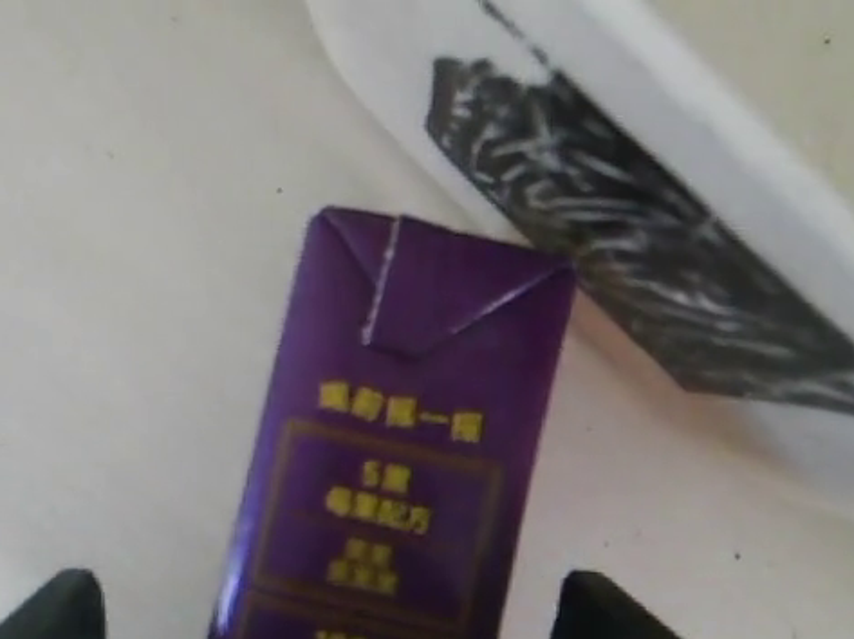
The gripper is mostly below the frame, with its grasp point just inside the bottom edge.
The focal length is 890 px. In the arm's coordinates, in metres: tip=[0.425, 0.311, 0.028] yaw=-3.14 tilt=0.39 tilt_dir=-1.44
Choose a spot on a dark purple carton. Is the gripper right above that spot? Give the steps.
Dark purple carton: pixel (378, 576)
Where the gripper would land: (334, 632)
Gap right in the image: about 0.005 m
Gap up in the image: about 0.012 m
Image right, in the arm's axes = (cos(yaw), sin(yaw)) = (cos(-3.14), sin(-3.14)) = (-1.000, -0.002)
Image up, in the arm's axes = (-sin(yaw), cos(yaw)) = (0.002, -1.000)
Move = gap right * image right + gap up * image up = 0.005 * (-1.000, -0.002) + 0.012 * (0.002, -1.000) = (-0.005, -0.012) m
New position = tip + move = (0.425, 0.311) + (-0.005, -0.012) = (0.420, 0.299) m
Length of the move = sqrt((-0.005)^2 + (-0.012)^2) = 0.013 m
Lined up (within 0.02 m)? 0.013 < 0.02, so yes
